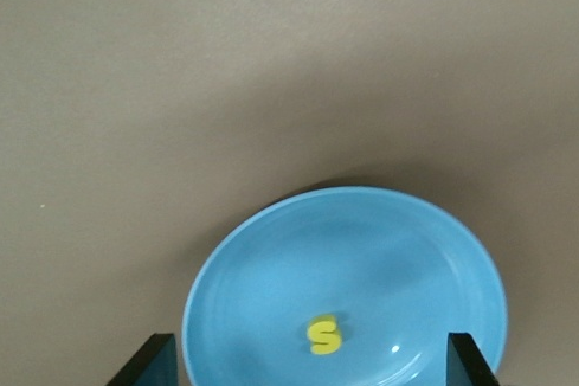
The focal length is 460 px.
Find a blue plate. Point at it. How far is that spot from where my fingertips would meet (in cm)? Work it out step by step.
Where the fingertips would meet: at (313, 343), depth ≈ 16.4 cm
Blue plate: at (374, 258), depth ≈ 28.4 cm
Ahead = object depth − fingertip depth = 28.4 − 16.4 = 12.0 cm
Right of the fingertips ≈ 3.0 cm
Down from the fingertips ≈ -0.7 cm
Straight-line distance = √(ahead² + right² + down²) = √(12.0² + 3.0² + (-0.7)²) = 12.4 cm
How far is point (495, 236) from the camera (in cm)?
29.4
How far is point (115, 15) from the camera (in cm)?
24.4
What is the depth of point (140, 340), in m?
0.29
